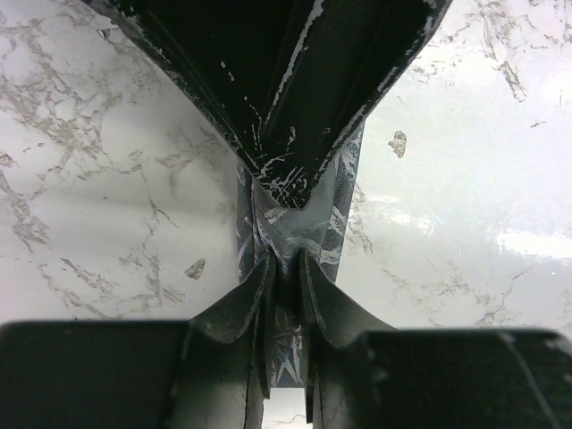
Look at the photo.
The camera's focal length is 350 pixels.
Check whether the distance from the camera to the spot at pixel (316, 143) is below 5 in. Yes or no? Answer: Yes.
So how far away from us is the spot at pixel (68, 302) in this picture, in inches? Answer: 6.2 in.
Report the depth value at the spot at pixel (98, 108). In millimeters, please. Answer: Depth: 138 mm.
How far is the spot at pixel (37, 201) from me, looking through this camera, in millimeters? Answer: Close to 145 mm.
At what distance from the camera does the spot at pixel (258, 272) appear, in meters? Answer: Looks like 0.117 m.
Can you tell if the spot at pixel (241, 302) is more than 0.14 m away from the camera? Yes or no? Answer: No.
